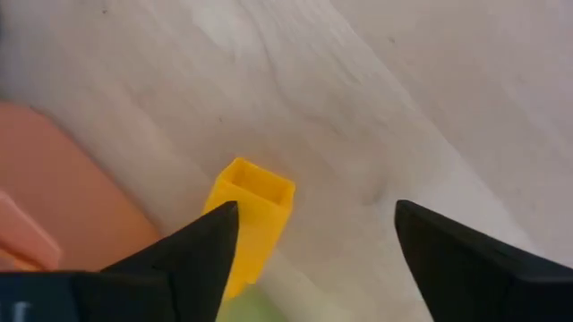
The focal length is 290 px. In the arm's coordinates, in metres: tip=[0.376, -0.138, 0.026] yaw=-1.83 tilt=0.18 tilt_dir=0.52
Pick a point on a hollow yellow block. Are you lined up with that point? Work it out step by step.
Hollow yellow block: at (252, 219)
Where the gripper would land: (317, 188)
Error right in the image ≈ -0.024 m
Error up in the image ≈ -0.003 m
Image right, in the arm's axes = (cos(yaw), sin(yaw)) = (cos(-1.83), sin(-1.83)) = (-0.256, -0.967)
Image up, in the arm's axes = (-sin(yaw), cos(yaw)) = (0.967, -0.256)
Move = error right · image right + error up · image up = -0.024 · (-0.256, -0.967) + (-0.003) · (0.967, -0.256) = (0.003, 0.024) m
Goal = tip + move = (0.376, -0.138) + (0.003, 0.024) = (0.379, -0.114) m
Distance to move = √(0.003² + 0.024²) = 0.024 m
Lined up (within 0.02 m)? 0.024 ≥ 0.02, so no
